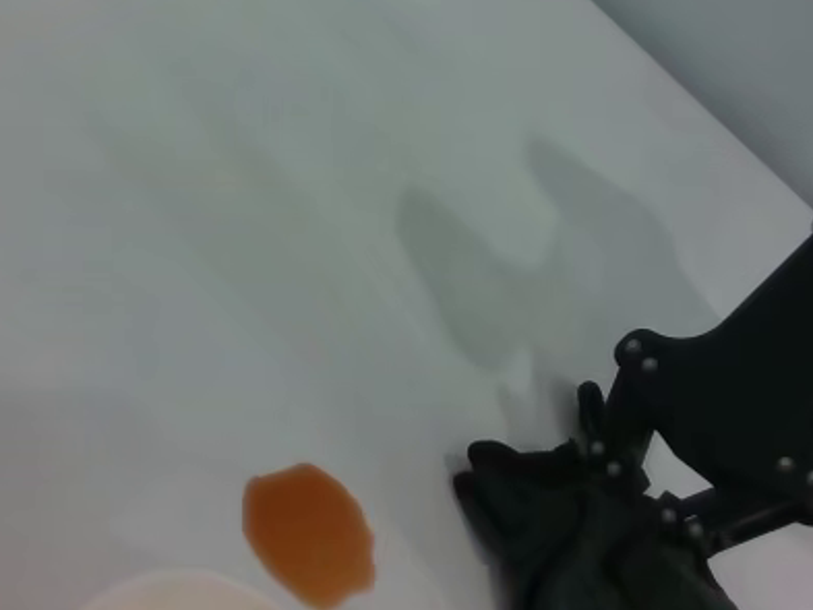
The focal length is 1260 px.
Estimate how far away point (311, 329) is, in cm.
47.1
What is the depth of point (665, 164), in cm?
76.8
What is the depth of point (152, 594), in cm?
25.4
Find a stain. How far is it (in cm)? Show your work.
Position in the image: (305, 526)
Edge pixels: (275, 473), (346, 599)
Size in pixels = √((346 - 275)² + (599 - 473)²) = 145 px
Actual size ≈ 4.5 cm
Distance = focal length · actual size / size in pixels = 1260 · 4.5 / 145 = 39.1 cm
